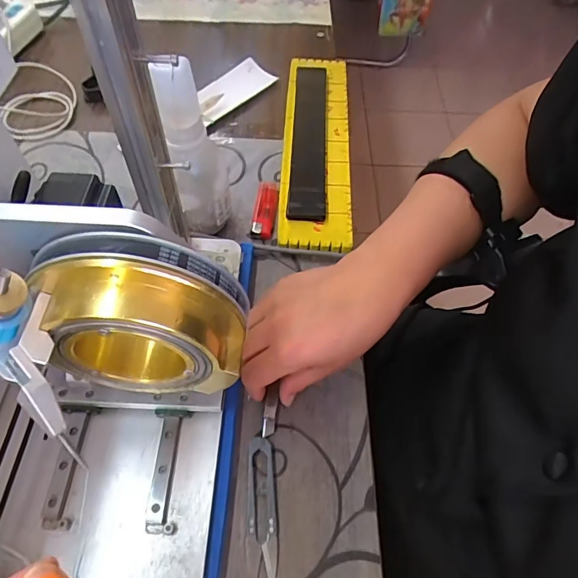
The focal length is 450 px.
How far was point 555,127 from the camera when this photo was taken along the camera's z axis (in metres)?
0.301

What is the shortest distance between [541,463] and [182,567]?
23.5cm

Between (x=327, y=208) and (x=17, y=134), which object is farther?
(x=17, y=134)

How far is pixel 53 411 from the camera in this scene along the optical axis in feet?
0.684

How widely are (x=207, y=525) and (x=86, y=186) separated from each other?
0.273 meters

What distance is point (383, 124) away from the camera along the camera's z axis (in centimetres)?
147.6

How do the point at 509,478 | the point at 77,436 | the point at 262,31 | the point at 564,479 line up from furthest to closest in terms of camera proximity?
the point at 262,31 → the point at 77,436 → the point at 509,478 → the point at 564,479

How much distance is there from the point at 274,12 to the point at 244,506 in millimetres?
690

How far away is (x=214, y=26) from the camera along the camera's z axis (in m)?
0.697

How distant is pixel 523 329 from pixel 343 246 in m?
0.230

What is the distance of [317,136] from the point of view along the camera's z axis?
55.2cm

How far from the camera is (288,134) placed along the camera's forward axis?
0.548 meters

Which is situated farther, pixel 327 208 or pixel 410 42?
pixel 410 42

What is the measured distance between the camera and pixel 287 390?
14.58 inches

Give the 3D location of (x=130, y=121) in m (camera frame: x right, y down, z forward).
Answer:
(-0.104, -0.110, 0.294)

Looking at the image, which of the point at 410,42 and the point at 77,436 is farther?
the point at 410,42

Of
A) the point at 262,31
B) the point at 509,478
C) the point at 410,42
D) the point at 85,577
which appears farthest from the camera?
the point at 410,42

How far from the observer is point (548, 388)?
0.741 ft

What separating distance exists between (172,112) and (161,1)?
51.3 centimetres

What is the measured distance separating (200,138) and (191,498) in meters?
0.293

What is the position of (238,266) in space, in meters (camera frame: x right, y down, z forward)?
(-0.047, -0.021, 0.423)

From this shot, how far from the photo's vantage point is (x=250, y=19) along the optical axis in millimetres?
685

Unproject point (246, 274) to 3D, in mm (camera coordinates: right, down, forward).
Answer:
(-41, -14, 434)
